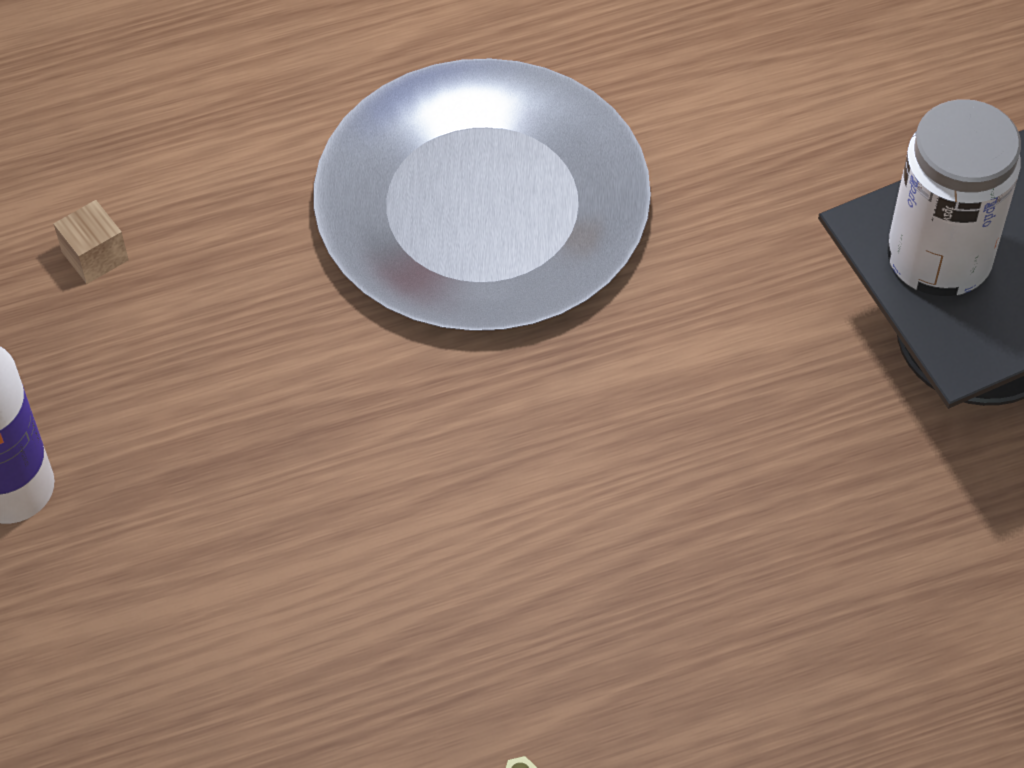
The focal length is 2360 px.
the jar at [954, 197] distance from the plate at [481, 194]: 1.3 ft
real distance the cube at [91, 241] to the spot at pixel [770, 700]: 1.9 ft
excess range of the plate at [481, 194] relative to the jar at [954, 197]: 0.9 ft
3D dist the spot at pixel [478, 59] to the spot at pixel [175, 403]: 1.2 ft
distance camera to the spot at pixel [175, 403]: 5.5 ft
